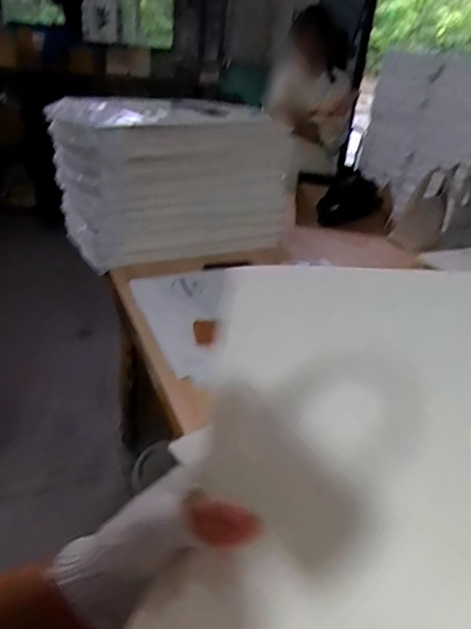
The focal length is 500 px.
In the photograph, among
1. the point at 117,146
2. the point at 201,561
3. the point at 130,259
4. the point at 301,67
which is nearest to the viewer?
the point at 201,561

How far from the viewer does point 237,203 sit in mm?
1457

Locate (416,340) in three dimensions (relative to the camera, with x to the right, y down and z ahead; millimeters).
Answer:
(125, 18, 345)

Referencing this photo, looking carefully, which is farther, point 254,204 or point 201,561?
point 254,204

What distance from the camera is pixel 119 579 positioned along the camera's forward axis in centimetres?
27.4

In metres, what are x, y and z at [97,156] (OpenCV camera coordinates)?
(-0.324, -0.371, 1.174)

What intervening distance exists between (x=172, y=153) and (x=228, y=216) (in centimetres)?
27.5

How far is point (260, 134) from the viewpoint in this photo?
4.726 feet

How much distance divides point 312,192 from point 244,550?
6.068ft

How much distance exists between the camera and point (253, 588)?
241 mm

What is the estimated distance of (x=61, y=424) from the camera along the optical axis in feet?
5.885

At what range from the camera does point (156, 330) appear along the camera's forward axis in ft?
4.453

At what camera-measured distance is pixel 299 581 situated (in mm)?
238

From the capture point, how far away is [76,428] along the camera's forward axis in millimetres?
1812

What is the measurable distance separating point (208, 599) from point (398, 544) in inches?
3.81

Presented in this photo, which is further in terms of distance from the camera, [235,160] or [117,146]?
[235,160]

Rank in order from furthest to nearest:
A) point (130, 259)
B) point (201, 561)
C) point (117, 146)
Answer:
point (130, 259) > point (117, 146) > point (201, 561)

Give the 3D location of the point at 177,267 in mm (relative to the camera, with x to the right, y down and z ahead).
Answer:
(-172, -138, 1473)

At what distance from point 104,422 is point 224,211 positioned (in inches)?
35.30

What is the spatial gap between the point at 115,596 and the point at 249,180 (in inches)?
50.78

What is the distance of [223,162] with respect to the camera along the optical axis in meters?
1.366

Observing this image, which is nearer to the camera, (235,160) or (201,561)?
(201,561)

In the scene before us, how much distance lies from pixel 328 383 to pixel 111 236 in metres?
1.098
